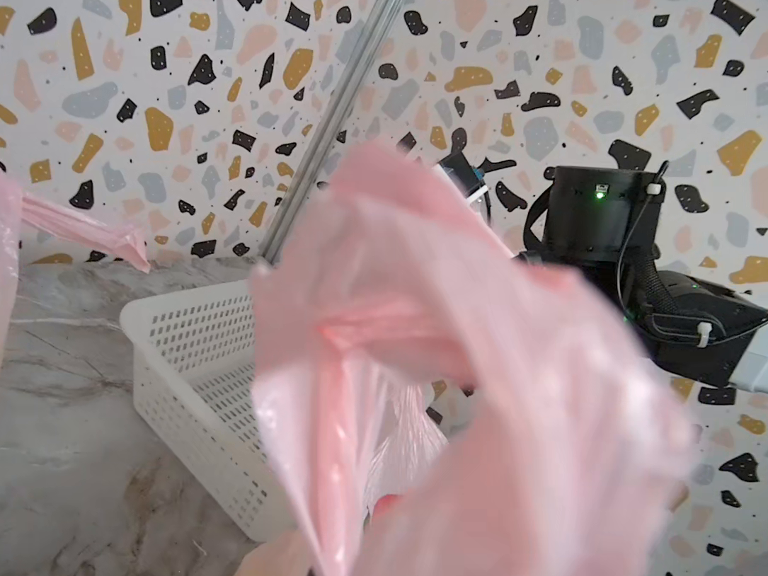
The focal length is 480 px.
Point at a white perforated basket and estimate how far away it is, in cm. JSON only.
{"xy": [188, 330], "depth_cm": 52.8}
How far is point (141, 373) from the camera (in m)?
0.450
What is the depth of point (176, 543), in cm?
40.8
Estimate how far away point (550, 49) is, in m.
0.728
